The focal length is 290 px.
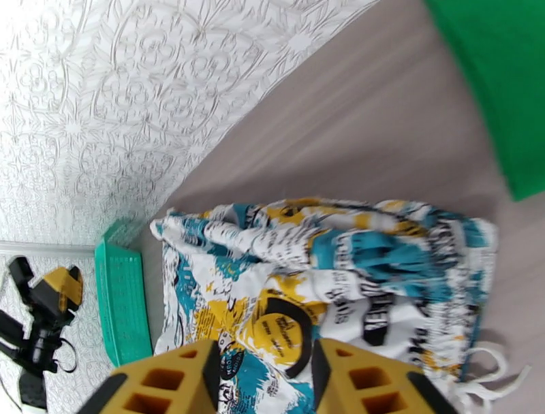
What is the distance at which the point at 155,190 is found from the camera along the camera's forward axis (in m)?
0.55

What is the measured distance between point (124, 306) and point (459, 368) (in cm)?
66.0

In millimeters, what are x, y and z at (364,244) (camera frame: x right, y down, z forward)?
(56, 22, 167)

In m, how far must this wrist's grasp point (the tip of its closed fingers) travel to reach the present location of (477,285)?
0.14

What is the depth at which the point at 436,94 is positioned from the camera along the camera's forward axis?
0.578 ft

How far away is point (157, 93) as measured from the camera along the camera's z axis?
31.1 centimetres

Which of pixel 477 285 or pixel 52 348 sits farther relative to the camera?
pixel 52 348

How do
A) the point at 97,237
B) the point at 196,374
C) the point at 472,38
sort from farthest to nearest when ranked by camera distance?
the point at 97,237 → the point at 472,38 → the point at 196,374

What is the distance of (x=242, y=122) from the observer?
14.27 inches

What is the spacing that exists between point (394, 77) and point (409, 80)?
14mm

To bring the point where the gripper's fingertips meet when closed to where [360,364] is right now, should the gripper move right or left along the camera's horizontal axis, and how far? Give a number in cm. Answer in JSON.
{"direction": "right", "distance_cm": 2.2}

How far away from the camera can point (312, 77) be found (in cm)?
27.4

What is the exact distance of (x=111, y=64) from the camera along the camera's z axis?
0.24 m

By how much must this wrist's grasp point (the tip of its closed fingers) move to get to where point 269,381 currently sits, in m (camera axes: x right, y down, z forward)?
(-0.005, 0.122, 0.154)

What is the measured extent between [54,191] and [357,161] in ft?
1.79

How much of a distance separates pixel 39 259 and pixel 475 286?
100.3cm

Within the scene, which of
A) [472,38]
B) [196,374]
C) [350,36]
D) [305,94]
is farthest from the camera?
[305,94]

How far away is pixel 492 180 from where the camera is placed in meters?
0.14

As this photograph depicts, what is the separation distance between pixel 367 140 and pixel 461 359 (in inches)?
7.32

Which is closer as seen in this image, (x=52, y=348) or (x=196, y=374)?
(x=196, y=374)

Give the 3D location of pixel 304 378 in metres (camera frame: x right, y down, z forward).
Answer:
(0.024, 0.122, 0.178)

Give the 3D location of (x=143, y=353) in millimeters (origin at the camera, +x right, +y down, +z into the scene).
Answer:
(-315, 353, 577)

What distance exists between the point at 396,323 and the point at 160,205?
0.57 metres

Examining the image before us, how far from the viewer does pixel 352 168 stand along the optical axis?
0.23 meters

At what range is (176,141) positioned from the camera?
0.42m

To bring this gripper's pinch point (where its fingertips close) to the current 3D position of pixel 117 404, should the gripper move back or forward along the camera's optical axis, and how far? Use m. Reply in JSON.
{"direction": "back", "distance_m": 0.044}

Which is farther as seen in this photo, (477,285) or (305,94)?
(305,94)
